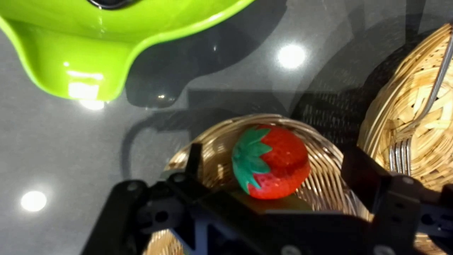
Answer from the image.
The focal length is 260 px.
direct distance the wicker basket @ x=327, y=168–the red strawberry @ x=283, y=161 - 5.7 centimetres
depth reading for the red strawberry - 14.2 centimetres
the red strawberry measured width - 4.5 centimetres
the wicker basket depth - 18.2 centimetres
